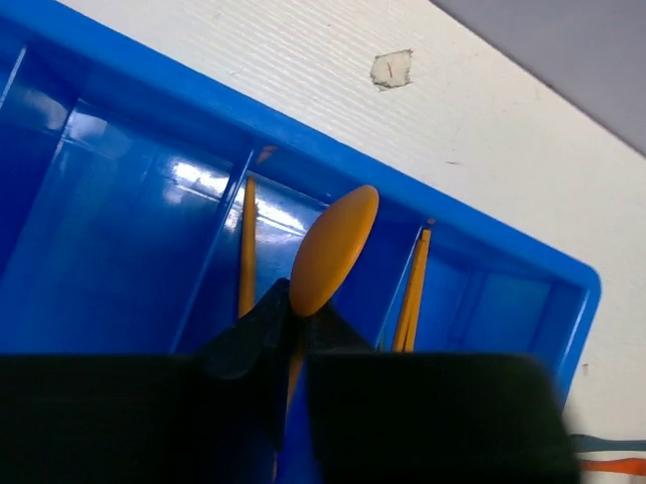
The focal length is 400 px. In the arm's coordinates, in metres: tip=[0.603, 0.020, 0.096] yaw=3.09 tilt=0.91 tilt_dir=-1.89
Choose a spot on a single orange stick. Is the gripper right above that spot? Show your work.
Single orange stick: pixel (247, 252)
Going straight down, the gripper lands at: (263, 273)
Gap right in the image ≈ -0.009 m
Gap up in the image ≈ 0.012 m
Image right, in the arm's axes = (cos(yaw), sin(yaw)) = (cos(3.09), sin(3.09)) = (-0.999, 0.052)
Image up, in the arm's axes = (-sin(yaw), cos(yaw)) = (-0.052, -0.999)
Move = gap right * image right + gap up * image up = -0.009 * (-0.999, 0.052) + 0.012 * (-0.052, -0.999) = (0.008, -0.012) m
New position = tip + move = (0.603, 0.020) + (0.008, -0.012) = (0.611, 0.008) m
Length of the move = sqrt(0.008^2 + (-0.012)^2) = 0.014 m
Lined up (within 0.02 m)? 0.014 < 0.02, so yes
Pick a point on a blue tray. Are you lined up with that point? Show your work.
Blue tray: pixel (121, 252)
Going straight down, the gripper lands at: (263, 273)
Gap right in the image ≈ -0.072 m
Gap up in the image ≈ 0.012 m
Image right, in the arm's axes = (cos(yaw), sin(yaw)) = (cos(3.09), sin(3.09)) = (-0.999, 0.052)
Image up, in the arm's axes = (-sin(yaw), cos(yaw)) = (-0.052, -0.999)
Move = gap right * image right + gap up * image up = -0.072 * (-0.999, 0.052) + 0.012 * (-0.052, -0.999) = (0.071, -0.016) m
New position = tip + move = (0.603, 0.020) + (0.071, -0.016) = (0.674, 0.004) m
Length of the move = sqrt(0.071^2 + (-0.016)^2) = 0.073 m
Lined up (within 0.02 m)? 0.073 >= 0.02, so no
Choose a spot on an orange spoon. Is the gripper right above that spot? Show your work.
Orange spoon: pixel (333, 247)
Going straight down, the gripper lands at: (263, 273)
Gap right in the image ≈ -0.002 m
Gap up in the image ≈ 0.018 m
Image right, in the arm's axes = (cos(yaw), sin(yaw)) = (cos(3.09), sin(3.09)) = (-0.999, 0.052)
Image up, in the arm's axes = (-sin(yaw), cos(yaw)) = (-0.052, -0.999)
Move = gap right * image right + gap up * image up = -0.002 * (-0.999, 0.052) + 0.018 * (-0.052, -0.999) = (0.001, -0.018) m
New position = tip + move = (0.603, 0.020) + (0.001, -0.018) = (0.604, 0.002) m
Length of the move = sqrt(0.001^2 + (-0.018)^2) = 0.018 m
Lined up (within 0.02 m)? 0.018 < 0.02, so yes
